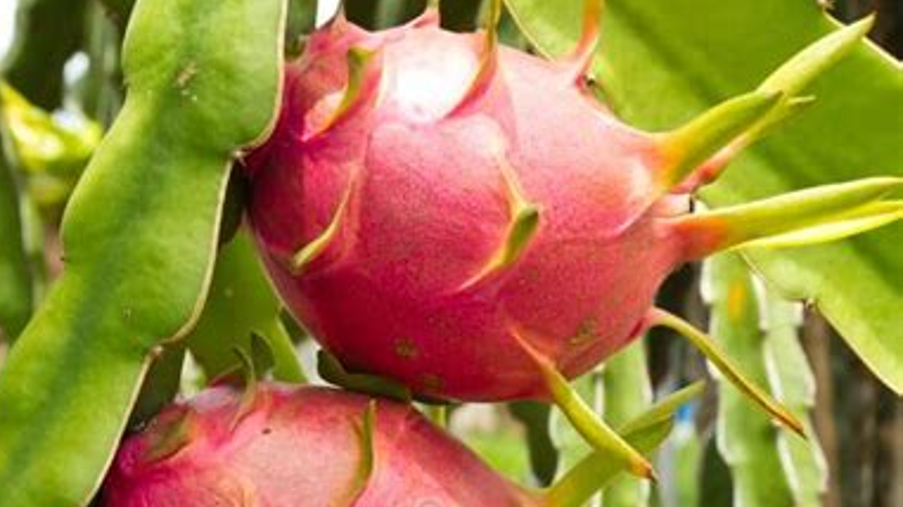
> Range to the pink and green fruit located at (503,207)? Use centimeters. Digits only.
76.3
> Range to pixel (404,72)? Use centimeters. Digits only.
78.9
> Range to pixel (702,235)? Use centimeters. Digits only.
79.4
